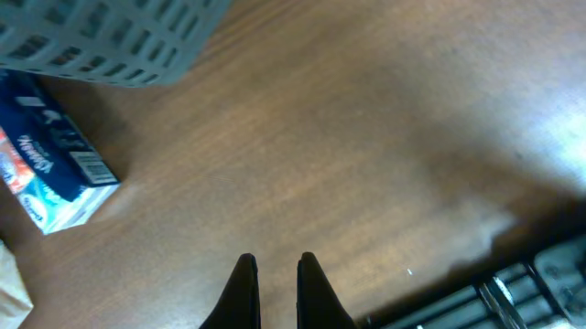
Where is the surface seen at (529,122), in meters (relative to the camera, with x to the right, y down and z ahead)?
(0.217, -0.040, 0.272)

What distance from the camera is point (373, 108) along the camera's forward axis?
29.7 cm

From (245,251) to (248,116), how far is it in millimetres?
147

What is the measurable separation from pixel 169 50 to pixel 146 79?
0.037 meters

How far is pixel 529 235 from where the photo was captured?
273 millimetres

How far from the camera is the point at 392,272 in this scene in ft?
0.971

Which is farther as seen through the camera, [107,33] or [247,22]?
[247,22]

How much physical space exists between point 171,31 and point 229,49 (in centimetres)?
8.2

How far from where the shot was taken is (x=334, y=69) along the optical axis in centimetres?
30.3

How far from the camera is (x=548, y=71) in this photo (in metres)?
0.269

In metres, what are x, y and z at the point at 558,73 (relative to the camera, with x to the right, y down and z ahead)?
(0.240, -0.084, 0.267)

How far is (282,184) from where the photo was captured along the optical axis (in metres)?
0.315

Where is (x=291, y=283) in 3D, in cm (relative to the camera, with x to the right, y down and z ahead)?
(-0.3, 12.5, 31.5)

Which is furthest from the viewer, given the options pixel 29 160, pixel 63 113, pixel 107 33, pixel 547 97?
pixel 63 113

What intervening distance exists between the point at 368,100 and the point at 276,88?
0.096m

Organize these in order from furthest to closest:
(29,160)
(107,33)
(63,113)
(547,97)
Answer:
(63,113)
(29,160)
(547,97)
(107,33)

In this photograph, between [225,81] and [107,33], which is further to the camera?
[225,81]

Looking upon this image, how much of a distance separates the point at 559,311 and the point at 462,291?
74mm

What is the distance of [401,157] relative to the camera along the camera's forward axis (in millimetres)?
293

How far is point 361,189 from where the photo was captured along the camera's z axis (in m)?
0.300

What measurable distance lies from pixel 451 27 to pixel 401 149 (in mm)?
125

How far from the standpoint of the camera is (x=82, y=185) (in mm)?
298

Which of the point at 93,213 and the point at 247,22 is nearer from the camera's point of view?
the point at 247,22
